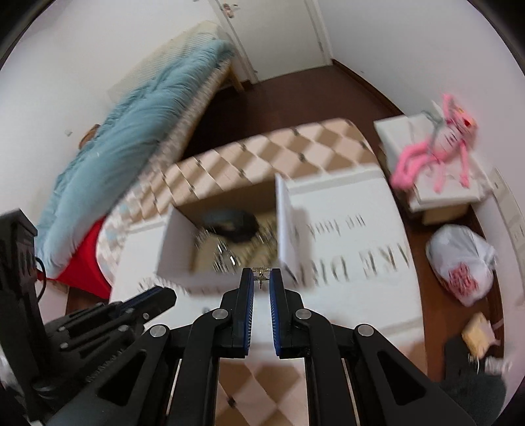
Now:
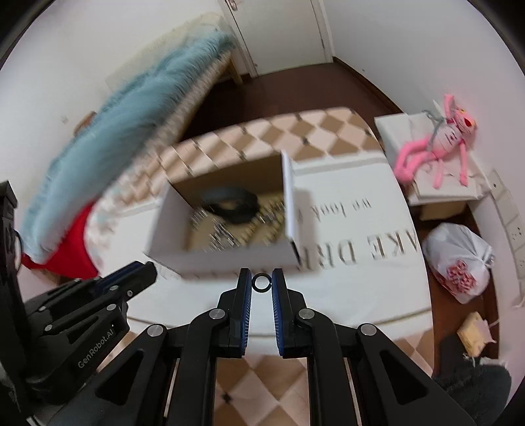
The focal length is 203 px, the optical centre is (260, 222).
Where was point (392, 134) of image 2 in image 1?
[392, 138]
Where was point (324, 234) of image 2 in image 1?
[319, 251]
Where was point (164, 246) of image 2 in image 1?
[172, 264]
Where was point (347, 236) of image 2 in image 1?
[341, 253]
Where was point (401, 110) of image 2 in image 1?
[401, 112]
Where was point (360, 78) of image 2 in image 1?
[359, 80]
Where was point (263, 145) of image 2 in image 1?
[262, 162]
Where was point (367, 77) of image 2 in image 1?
[366, 79]
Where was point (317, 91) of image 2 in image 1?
[317, 96]
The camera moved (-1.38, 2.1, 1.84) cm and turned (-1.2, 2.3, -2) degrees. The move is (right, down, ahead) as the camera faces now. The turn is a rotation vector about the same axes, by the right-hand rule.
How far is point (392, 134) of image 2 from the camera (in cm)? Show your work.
Same point in image 1: (392, 138)
Lens distortion: too large to triangulate
Estimated depth ≈ 58.5 cm
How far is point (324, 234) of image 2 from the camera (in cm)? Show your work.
Same point in image 1: (319, 251)
Lens distortion: small
Without the rotation = (319, 251) rotated by (1.2, -2.3, 2) degrees = (309, 248)
Disparity in x = 309 - 324 = -15 px
Pixels from centre = 309 - 260 = 49 px
Depth = (focal length * move right - pixels from centre * move ahead) / disparity = (203 * (-1.38) - 49 * 1.84) / (-15) = (-280.14 - 90.16) / (-15) = -370.3 / (-15) = 24.7 cm
